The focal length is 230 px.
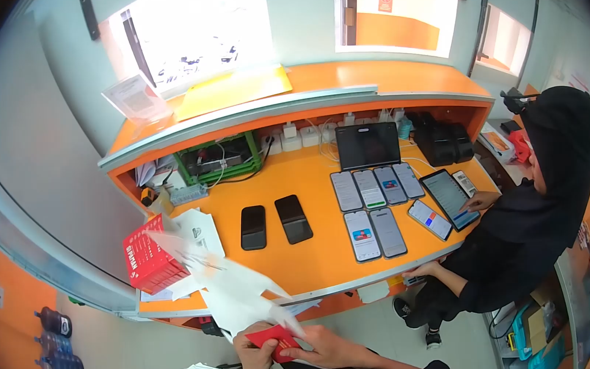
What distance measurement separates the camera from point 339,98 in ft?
1.879

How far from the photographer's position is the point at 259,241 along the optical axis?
66.0 cm

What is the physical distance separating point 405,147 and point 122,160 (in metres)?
1.021

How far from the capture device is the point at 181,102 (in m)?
0.654

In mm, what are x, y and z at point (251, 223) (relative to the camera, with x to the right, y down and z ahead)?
(-140, 123, 698)

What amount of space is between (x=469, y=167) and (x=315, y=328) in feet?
3.059

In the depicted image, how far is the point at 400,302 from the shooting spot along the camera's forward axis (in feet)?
3.854

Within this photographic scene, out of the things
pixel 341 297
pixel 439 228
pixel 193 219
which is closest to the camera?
pixel 439 228

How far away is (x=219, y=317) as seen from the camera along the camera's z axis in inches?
15.12

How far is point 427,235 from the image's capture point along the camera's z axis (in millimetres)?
605

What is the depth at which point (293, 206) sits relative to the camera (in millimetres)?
726

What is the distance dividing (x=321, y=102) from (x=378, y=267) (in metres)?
0.481

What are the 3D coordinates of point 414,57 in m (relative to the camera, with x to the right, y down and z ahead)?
(0.515, -0.569, 0.767)

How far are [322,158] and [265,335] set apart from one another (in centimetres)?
68.4

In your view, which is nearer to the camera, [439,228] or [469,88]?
[439,228]

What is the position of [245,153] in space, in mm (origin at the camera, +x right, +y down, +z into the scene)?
(-172, -106, 759)

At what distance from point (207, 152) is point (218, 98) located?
0.228 m

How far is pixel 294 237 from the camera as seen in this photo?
0.661 m

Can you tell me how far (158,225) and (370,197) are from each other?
0.679 m

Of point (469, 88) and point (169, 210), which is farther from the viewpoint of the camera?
point (469, 88)

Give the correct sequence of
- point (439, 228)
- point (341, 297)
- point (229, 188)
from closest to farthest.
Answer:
point (439, 228) < point (229, 188) < point (341, 297)

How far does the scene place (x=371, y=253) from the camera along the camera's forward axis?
59.7 centimetres
